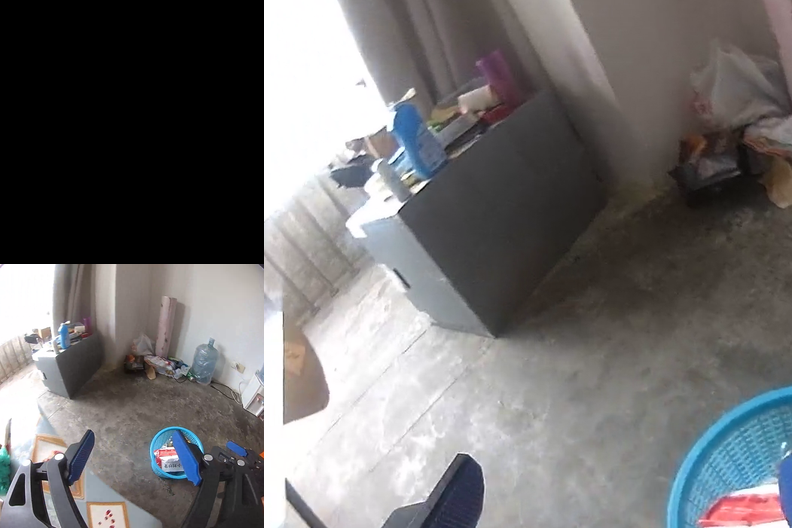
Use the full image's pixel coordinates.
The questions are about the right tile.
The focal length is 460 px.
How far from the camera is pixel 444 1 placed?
48.58 inches

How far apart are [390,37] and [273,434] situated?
1209mm

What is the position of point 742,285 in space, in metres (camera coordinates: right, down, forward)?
(0.410, 0.033, 0.822)

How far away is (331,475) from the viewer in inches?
42.43

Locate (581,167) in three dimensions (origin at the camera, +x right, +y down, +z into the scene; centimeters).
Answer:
(14.7, -27.8, 130.3)

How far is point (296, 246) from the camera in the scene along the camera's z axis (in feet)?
7.105

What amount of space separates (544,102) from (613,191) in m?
0.370

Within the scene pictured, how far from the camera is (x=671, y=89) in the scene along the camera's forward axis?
1.199 meters

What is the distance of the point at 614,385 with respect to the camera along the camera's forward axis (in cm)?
80.3

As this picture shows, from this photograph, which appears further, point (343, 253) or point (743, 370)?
point (343, 253)

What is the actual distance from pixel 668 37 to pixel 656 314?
80.6 cm

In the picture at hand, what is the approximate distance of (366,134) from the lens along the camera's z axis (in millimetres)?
1524

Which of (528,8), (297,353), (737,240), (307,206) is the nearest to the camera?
(297,353)

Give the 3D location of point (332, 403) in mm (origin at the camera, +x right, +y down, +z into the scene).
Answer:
(-661, 417, 1374)

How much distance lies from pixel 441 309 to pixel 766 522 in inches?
39.28

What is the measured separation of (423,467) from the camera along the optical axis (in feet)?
2.970

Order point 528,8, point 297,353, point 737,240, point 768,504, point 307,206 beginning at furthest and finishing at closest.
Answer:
point 307,206, point 528,8, point 737,240, point 297,353, point 768,504

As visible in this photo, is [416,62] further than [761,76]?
Yes

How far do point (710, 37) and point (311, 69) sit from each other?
181.8cm

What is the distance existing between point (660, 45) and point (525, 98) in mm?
399

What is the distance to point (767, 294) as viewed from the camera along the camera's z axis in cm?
77.0

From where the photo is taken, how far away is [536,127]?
1184 mm

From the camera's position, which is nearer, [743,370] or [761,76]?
[743,370]
